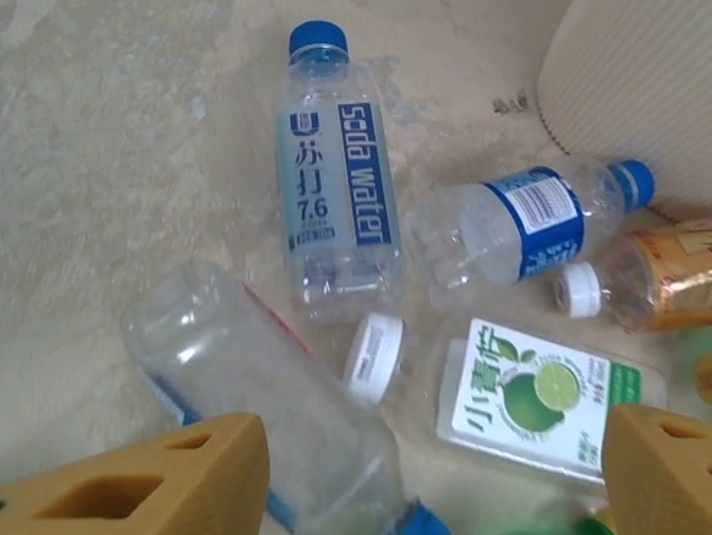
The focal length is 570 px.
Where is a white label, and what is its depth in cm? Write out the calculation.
Location: (533, 402)
Endpoints: (522, 460), (558, 345)
Size in pixels = sqrt((558 - 522)^2 + (460 - 345)^2) = 121 px
True size: about 5.6 cm
Distance from the camera = focal length * true size / size in pixels = 570 * 5.6 / 121 = 26.4 cm
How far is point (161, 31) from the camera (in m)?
0.329
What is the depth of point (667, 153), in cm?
32.2
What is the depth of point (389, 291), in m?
0.257
